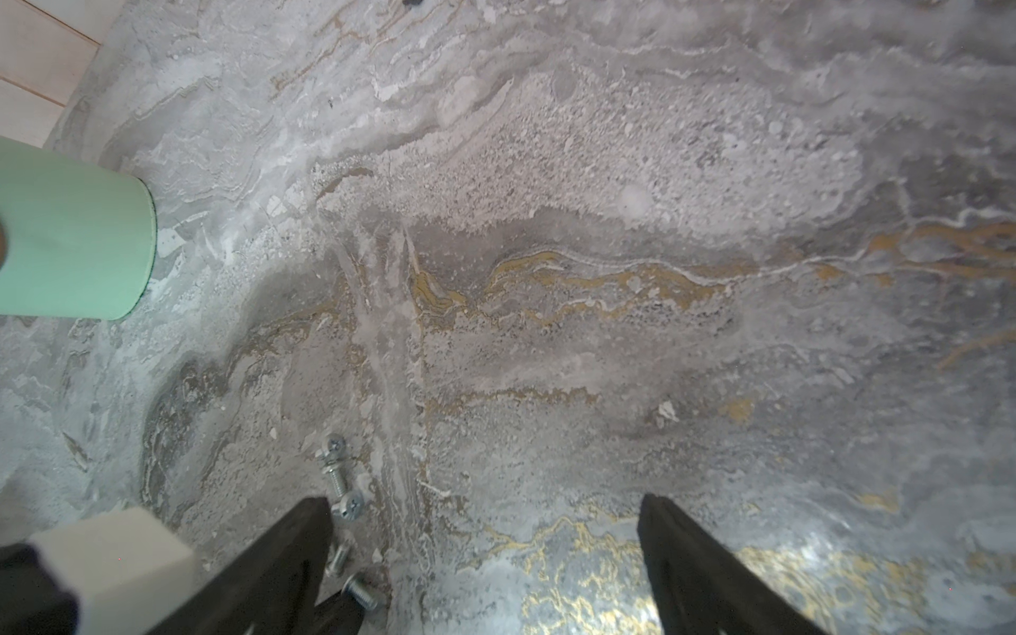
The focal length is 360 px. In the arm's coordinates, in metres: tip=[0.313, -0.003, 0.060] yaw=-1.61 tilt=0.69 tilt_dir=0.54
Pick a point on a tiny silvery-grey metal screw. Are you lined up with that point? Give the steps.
Tiny silvery-grey metal screw: at (368, 598)
Going straight down, the gripper lands at: (542, 461)
Gap right in the picture ~ -0.084 m
Gap up in the picture ~ -0.069 m
Picture right, in the arm's axes = (cos(yaw), sin(yaw)) = (cos(-1.61), sin(-1.61)) = (-0.039, -0.999)
Picture up, in the arm's axes = (-sin(yaw), cos(yaw)) = (0.999, -0.039)
Move = gap right * picture right + gap up * picture up = -0.084 * (-0.039, -0.999) + (-0.069) * (0.999, -0.039) = (-0.066, 0.087) m
Goal = tip + move = (0.313, -0.003) + (-0.066, 0.087) = (0.247, 0.084) m
Distance to move = sqrt((-0.066)**2 + 0.087**2) = 0.109 m
Lined up (within 0.02 m)? 0.109 >= 0.02, so no
